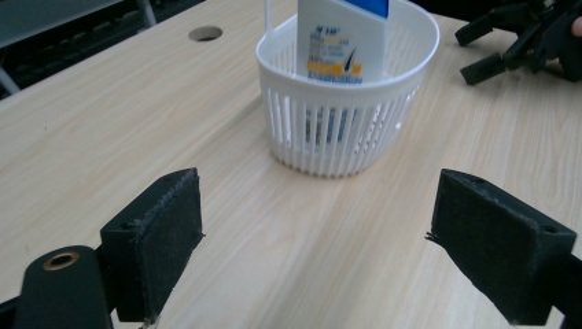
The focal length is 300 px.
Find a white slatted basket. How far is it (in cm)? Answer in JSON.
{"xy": [343, 129], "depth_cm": 21.3}
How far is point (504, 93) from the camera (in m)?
0.343
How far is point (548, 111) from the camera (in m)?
0.324
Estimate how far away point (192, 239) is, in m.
0.093
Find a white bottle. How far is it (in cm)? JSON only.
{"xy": [343, 41], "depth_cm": 17.8}
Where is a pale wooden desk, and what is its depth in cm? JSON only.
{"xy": [102, 124], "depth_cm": 30.7}
